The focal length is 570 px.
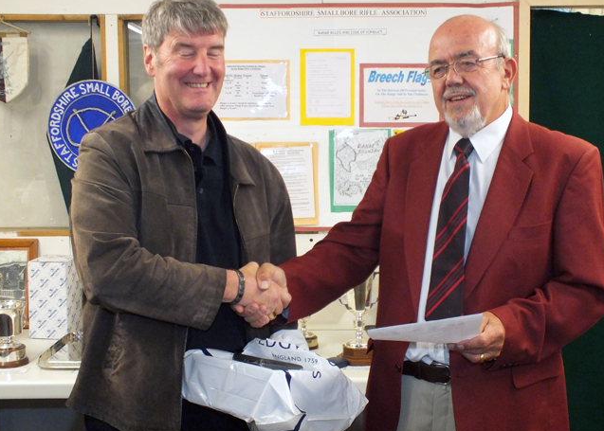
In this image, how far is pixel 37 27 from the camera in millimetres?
2485

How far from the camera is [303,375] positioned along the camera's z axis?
127 cm

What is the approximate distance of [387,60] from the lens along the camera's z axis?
246 cm

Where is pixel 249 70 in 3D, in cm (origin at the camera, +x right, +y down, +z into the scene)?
(-23, -63, 247)

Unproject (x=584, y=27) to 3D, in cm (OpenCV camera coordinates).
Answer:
(125, -83, 250)

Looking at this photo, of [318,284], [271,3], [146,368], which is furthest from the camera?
[271,3]

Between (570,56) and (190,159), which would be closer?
(190,159)

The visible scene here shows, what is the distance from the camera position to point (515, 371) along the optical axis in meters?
1.33

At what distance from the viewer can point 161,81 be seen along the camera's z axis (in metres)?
1.44

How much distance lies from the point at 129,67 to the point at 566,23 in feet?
6.37

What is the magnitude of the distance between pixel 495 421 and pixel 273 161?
1.50 meters

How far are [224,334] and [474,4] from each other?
5.99 feet

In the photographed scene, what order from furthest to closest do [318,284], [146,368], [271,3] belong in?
[271,3] → [318,284] → [146,368]

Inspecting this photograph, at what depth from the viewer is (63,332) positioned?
87.9 inches

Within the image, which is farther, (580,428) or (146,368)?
(580,428)

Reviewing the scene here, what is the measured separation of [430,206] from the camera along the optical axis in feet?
4.81

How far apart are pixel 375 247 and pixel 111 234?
0.77 meters

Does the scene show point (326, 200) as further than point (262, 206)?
Yes

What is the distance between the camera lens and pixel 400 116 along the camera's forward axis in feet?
8.17

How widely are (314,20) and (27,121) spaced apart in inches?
52.9

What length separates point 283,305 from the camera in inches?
62.2

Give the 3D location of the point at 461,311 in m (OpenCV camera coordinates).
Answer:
(0.38, 0.23, 1.33)

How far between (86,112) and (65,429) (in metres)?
1.50
